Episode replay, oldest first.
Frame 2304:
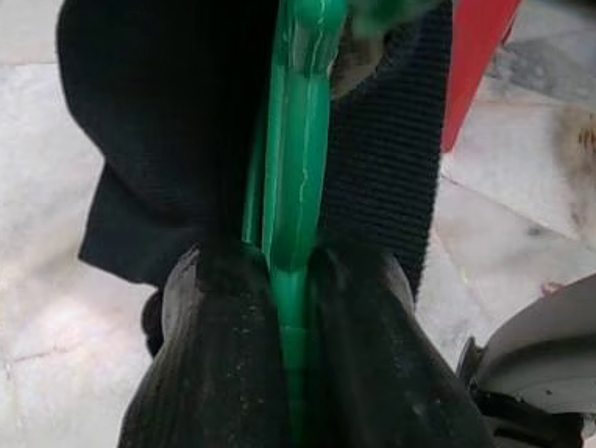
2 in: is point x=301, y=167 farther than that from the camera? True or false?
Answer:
True.
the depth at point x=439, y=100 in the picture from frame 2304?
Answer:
Its depth is about 4.8 in.
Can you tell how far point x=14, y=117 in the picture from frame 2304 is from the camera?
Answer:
The camera is 37.3 in from point x=14, y=117 in the picture from frame 2304.
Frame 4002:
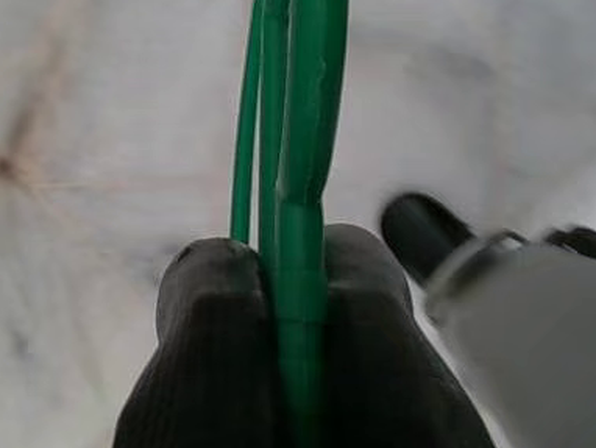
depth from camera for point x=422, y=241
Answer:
22.8 in from the camera.
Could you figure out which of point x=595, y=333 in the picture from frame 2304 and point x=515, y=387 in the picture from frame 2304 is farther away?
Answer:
That would be point x=515, y=387 in the picture from frame 2304.
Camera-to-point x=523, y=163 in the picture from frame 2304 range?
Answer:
41.4 in, roughly.
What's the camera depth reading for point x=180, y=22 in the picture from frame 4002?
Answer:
Close to 25.2 in.
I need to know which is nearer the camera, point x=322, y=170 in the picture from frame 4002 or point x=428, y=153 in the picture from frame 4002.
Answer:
That's point x=322, y=170 in the picture from frame 4002.
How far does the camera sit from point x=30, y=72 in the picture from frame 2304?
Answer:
Roughly 39.1 in from the viewpoint.
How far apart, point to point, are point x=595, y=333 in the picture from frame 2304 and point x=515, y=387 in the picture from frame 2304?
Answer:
I'd say 3.4 in.
